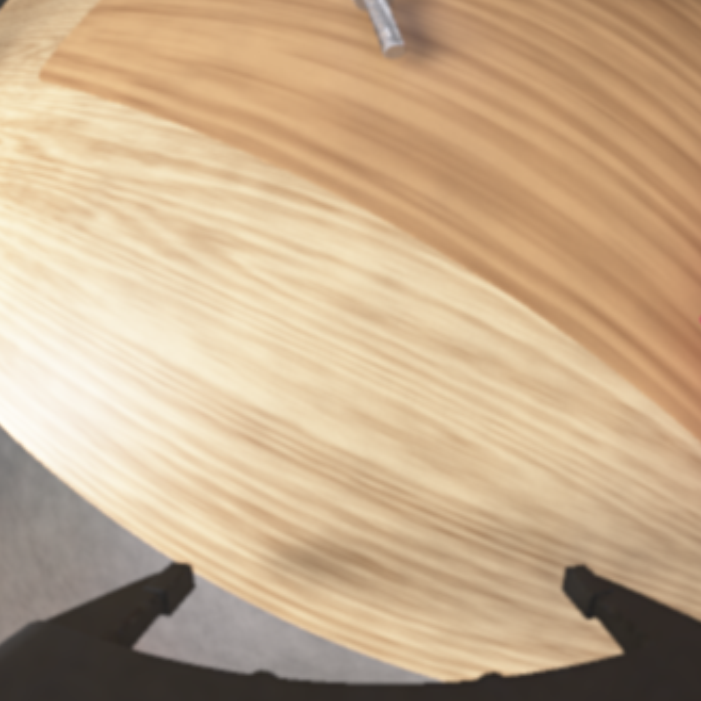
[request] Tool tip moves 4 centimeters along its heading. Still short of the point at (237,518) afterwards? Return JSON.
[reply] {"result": false}
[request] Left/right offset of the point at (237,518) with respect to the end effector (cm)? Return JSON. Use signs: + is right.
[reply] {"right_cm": -4.4}
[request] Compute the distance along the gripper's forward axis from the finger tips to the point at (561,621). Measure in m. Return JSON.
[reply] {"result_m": 0.011}
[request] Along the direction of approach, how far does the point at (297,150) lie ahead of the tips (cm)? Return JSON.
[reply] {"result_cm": 1.6}
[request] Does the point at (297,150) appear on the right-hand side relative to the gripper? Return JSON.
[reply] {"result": false}
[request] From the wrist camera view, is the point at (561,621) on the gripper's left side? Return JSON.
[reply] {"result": false}
